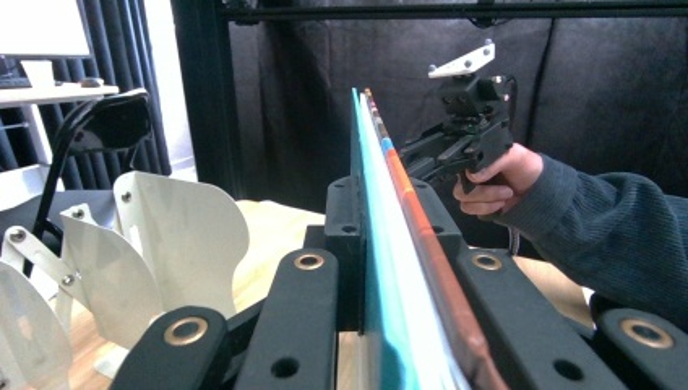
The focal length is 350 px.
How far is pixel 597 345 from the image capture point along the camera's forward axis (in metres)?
0.06

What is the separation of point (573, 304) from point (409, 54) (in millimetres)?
1020

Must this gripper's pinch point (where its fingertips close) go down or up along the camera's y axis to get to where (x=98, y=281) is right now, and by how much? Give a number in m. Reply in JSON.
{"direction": "down", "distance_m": 0.068}

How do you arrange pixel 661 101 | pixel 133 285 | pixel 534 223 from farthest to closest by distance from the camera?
pixel 661 101
pixel 534 223
pixel 133 285

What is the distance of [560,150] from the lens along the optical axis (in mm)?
1097

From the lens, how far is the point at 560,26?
3.287 feet

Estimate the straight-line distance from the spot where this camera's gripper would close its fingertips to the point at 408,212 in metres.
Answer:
0.03

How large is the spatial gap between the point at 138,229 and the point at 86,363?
5.31 inches

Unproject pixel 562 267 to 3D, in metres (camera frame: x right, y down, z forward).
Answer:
(0.240, 0.079, 0.385)

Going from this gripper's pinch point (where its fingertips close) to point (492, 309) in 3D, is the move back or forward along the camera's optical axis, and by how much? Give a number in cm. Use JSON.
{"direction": "back", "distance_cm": 5.5}

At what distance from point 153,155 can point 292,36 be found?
1502 millimetres

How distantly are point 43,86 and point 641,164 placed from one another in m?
2.00

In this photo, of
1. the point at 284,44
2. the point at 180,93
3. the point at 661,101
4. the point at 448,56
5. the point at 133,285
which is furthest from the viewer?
the point at 180,93

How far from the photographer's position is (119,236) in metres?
0.27

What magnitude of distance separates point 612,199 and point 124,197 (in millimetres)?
487

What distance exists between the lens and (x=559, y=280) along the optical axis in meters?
0.49

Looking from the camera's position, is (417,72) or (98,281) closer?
(98,281)

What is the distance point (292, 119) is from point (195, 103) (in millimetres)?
418

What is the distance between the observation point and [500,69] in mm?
1111

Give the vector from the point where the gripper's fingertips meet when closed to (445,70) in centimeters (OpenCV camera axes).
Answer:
(8.1, -11.9, 20.1)

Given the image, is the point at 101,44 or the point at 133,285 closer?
the point at 133,285

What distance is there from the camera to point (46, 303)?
8.48 inches

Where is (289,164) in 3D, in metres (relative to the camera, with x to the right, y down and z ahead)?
(-0.253, -0.143, 1.635)

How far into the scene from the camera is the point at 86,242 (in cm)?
29.3

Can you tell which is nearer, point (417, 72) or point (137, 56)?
point (417, 72)

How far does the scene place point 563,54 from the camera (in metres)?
1.02

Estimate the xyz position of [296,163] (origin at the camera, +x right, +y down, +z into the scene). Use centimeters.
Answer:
(-22.0, -14.8, 161.2)
